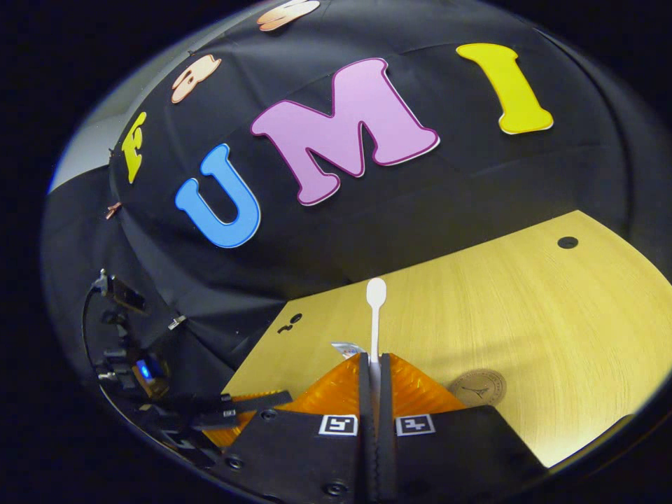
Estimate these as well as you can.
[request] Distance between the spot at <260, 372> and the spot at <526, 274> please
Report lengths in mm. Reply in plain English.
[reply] Best guess: 772 mm.
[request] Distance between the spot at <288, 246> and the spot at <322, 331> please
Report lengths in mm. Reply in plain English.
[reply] Best guess: 294 mm.
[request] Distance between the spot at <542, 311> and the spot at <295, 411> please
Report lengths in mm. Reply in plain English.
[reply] Best guess: 402 mm.
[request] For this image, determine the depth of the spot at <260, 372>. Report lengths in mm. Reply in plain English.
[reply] About 578 mm from the camera.
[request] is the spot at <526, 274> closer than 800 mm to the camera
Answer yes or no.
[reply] yes
